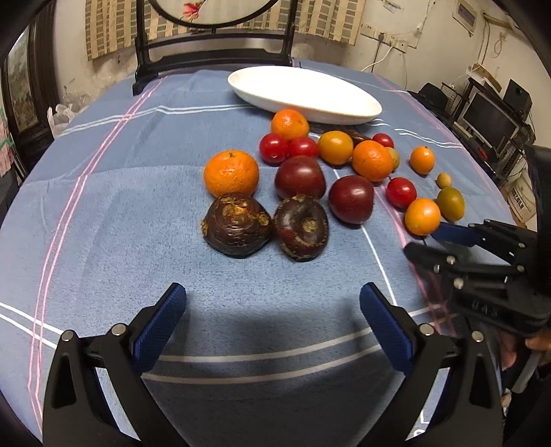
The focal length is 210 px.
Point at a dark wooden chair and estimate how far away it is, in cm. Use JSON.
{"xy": [214, 52], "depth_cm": 34.4}
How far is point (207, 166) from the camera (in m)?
0.15
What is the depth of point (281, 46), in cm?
82.1
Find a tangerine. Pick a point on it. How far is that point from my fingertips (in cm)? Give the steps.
Where the fingertips would meet: at (272, 281), depth ≈ 13.1 cm
Tangerine: at (231, 174), depth ≈ 14.6 cm
Ahead = object depth - fingertip depth = 14.6 - 13.1 = 1.5 cm
Right of the fingertips ≈ -2.9 cm
Down from the fingertips ≈ -7.2 cm
Distance = sqrt(ahead^2 + right^2 + down^2) = sqrt(1.5^2 + (-2.9)^2 + (-7.2)^2) = 7.9 cm
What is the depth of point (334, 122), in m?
0.24
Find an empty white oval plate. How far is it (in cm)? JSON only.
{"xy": [303, 93], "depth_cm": 32.6}
